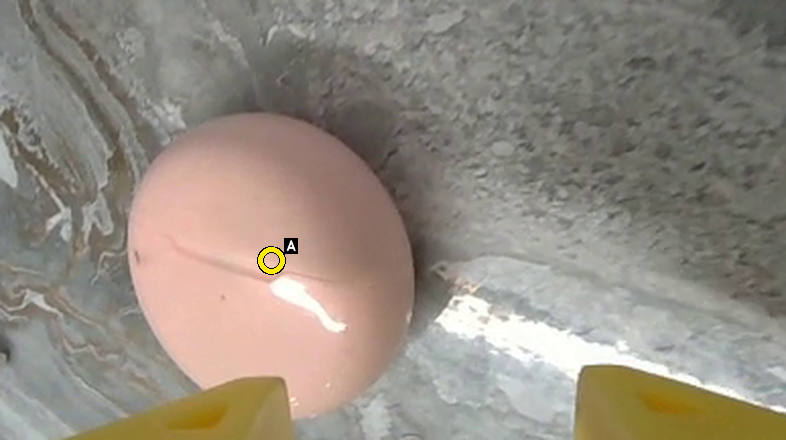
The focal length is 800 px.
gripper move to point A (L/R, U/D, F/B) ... Left 2.3 centimetres, then up 0.3 centimetres, then forward 2.4 centimetres
